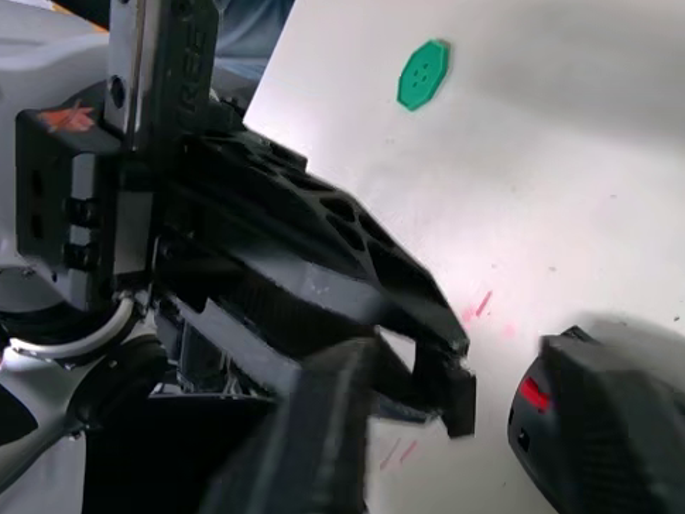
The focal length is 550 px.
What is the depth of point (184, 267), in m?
0.131
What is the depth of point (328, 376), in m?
0.077
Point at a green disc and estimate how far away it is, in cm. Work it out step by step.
Pixel: (420, 74)
Edge pixels: (404, 107), (442, 40)
Apparent span = √((442 - 404)² + (107 - 40)²) = 77 px
Real span ≈ 4.7 cm
Depth = focal length × real span / apparent span = 550 × 4.7 / 77 = 33.6 cm
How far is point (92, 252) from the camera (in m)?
0.117
